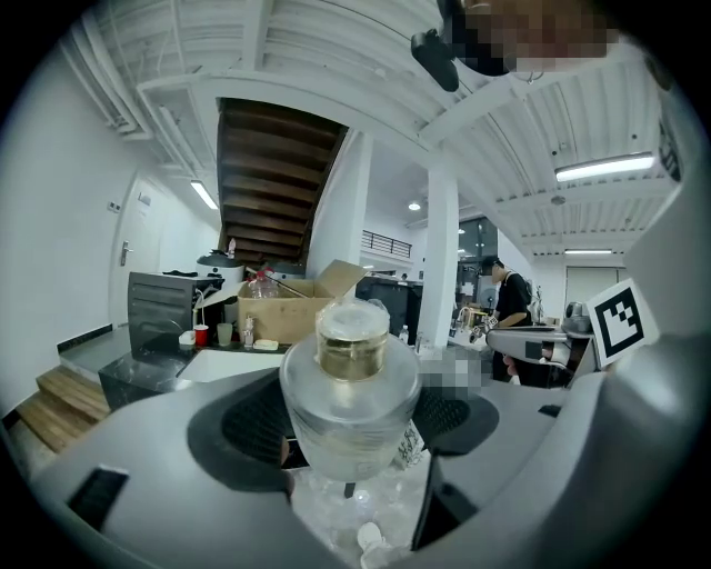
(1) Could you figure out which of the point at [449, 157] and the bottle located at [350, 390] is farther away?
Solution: the point at [449, 157]
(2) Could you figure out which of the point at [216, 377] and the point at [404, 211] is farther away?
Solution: the point at [404, 211]
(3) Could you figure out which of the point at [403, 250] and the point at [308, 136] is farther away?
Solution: the point at [403, 250]
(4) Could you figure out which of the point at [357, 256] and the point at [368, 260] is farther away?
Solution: the point at [368, 260]
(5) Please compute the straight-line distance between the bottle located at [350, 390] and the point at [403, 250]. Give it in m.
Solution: 7.92 m
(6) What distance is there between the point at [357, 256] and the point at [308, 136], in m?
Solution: 1.42 m
